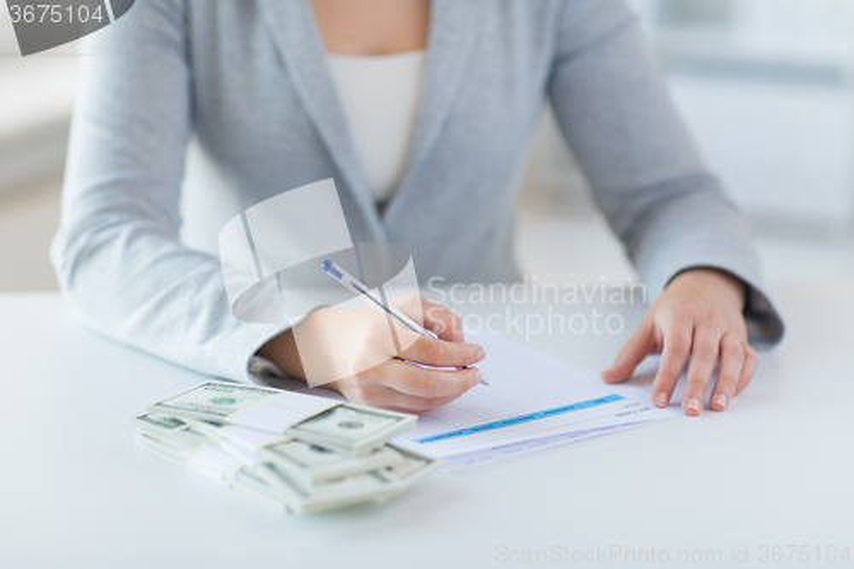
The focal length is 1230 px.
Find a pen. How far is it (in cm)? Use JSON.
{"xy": [378, 303], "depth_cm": 78.9}
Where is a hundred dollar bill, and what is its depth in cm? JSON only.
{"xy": [289, 416], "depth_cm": 71.0}
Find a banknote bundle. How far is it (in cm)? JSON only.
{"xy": [286, 443], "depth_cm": 68.5}
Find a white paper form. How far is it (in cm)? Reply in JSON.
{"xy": [528, 405], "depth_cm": 80.9}
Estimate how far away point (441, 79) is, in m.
1.144
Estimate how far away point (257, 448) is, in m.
0.679
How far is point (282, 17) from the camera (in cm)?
110.5
